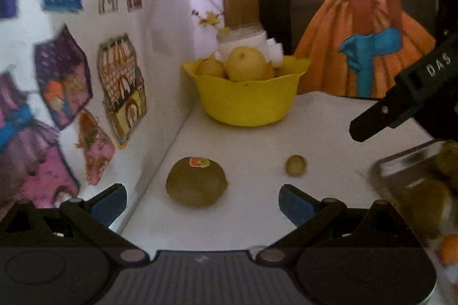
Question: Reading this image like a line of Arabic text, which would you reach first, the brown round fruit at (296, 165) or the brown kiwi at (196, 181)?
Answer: the brown round fruit

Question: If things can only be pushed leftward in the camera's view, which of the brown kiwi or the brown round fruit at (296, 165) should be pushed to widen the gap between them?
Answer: the brown kiwi

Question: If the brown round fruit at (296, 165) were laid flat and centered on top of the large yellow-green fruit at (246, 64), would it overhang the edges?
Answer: no

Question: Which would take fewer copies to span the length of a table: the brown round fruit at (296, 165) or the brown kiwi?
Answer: the brown kiwi

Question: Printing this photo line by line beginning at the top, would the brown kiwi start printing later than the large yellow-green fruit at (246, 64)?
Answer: yes

